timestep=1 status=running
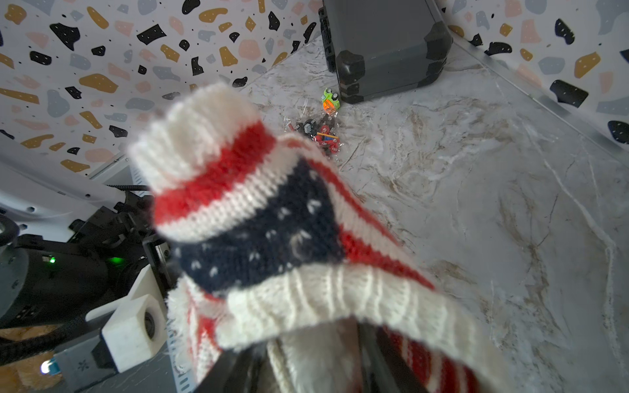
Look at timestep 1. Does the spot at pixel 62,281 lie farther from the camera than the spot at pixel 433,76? No.
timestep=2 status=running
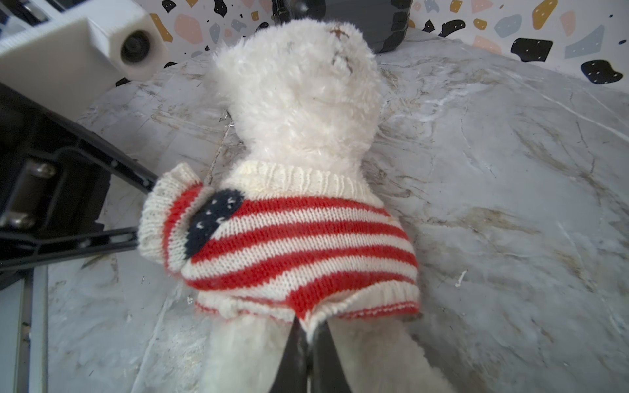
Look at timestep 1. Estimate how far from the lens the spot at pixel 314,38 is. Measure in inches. 26.4
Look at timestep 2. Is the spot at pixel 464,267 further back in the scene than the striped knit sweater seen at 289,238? Yes.
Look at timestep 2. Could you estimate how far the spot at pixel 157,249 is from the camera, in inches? 4.3
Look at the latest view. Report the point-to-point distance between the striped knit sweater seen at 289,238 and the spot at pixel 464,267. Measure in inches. 7.0
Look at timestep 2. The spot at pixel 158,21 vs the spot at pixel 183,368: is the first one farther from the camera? Yes.
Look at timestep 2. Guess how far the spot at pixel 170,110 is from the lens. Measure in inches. 15.0
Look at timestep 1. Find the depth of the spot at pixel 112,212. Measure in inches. 11.8
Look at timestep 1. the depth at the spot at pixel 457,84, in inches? 18.5
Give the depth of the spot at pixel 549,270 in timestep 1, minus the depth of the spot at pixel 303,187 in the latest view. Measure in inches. 8.4
